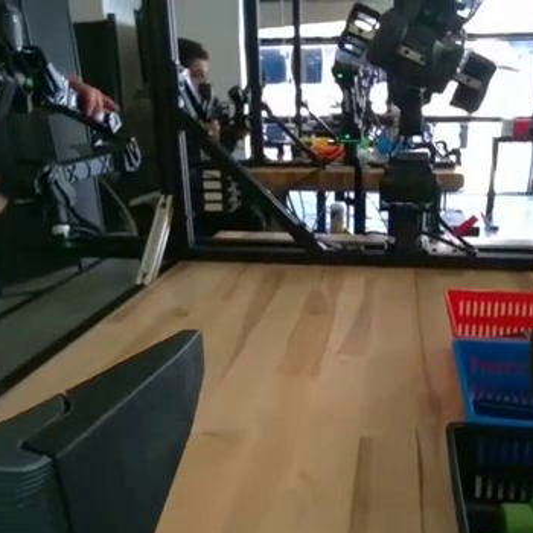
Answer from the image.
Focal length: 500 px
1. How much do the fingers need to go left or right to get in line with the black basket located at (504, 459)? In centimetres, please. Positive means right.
9.7
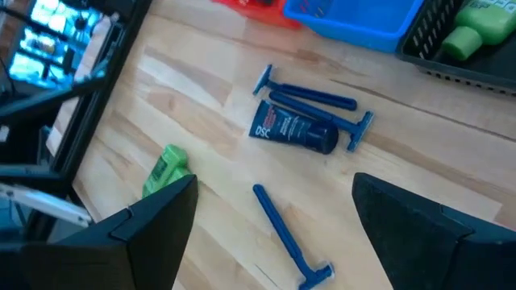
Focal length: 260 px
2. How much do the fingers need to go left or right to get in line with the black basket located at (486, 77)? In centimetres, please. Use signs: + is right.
13.5
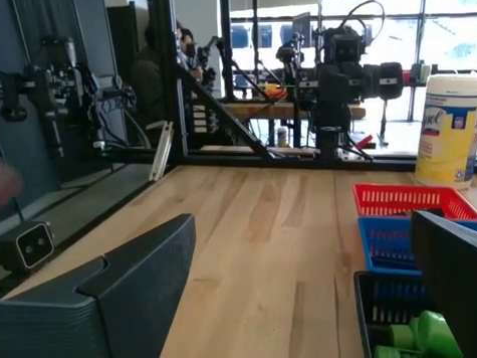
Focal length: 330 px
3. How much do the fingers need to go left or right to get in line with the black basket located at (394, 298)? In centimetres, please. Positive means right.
9.7
